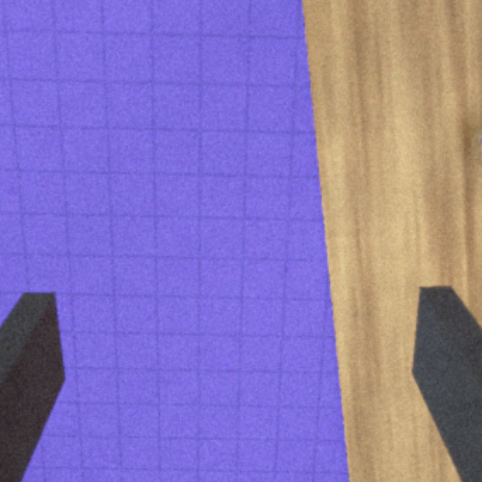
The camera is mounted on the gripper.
Determine how far the end effector tips are from the surface at [68, 458]. -> ~20.6 centimetres.
side-to-side offset of the surface at [415, 273] from fingertips -> 7.9 centimetres to the right.
how far ahead along the gripper direction is the surface at [415, 273] -> ~11.7 centimetres.
